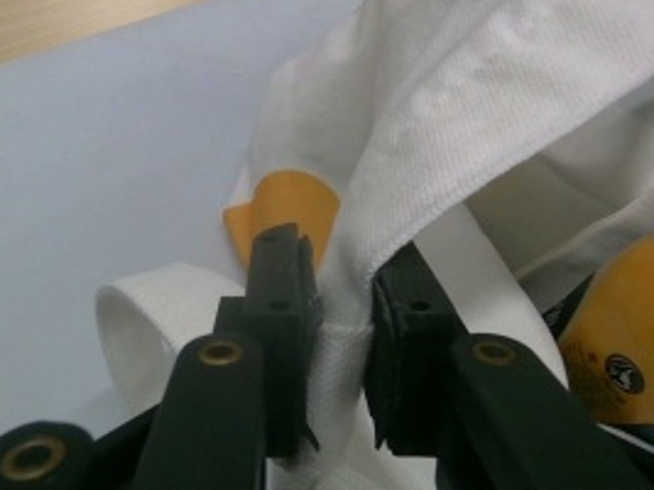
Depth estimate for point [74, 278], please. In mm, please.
233 millimeters
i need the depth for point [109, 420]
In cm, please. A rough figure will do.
21 centimeters
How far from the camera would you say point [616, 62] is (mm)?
88 millimeters
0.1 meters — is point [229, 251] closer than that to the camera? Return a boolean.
False
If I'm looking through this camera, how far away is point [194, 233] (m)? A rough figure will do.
0.26 meters
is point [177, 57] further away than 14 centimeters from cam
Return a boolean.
True
